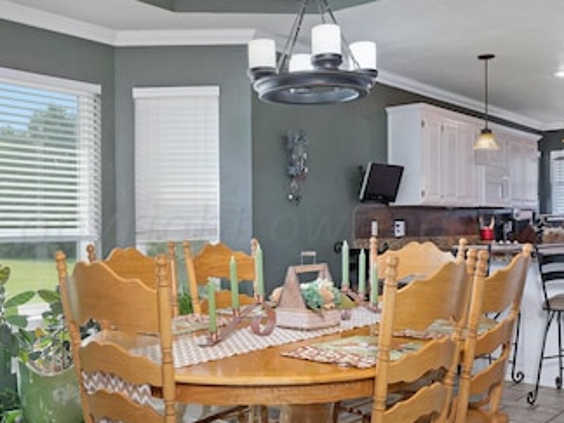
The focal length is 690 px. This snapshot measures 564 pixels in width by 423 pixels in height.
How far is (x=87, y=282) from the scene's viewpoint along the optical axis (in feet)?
6.15

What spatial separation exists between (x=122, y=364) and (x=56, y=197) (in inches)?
112

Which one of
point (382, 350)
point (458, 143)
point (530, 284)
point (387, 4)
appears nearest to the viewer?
point (382, 350)

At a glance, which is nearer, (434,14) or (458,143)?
(434,14)

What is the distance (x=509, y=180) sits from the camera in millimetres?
8409

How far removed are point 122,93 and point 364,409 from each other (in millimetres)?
2647

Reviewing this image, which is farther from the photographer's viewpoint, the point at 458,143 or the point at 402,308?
the point at 458,143

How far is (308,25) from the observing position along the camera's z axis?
4.72 m

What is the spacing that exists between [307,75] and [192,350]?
108cm

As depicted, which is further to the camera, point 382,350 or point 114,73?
point 114,73

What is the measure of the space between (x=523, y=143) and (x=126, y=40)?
19.0ft

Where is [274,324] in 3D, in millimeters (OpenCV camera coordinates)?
(-31, 413, 2504)

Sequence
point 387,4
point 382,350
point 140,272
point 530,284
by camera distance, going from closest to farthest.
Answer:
point 382,350, point 140,272, point 387,4, point 530,284

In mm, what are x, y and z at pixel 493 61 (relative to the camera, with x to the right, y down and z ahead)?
(1764, -1255, 5993)

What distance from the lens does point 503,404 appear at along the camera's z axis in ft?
14.7

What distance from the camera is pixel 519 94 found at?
24.7ft

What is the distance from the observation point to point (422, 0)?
426cm

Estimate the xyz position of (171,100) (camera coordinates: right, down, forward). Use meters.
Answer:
(-0.78, -0.78, 4.80)

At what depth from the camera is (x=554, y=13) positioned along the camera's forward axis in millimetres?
4610

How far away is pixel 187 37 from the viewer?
15.6ft

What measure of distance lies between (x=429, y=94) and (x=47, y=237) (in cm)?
433

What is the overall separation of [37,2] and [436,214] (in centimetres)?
498

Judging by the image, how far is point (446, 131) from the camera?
6939mm
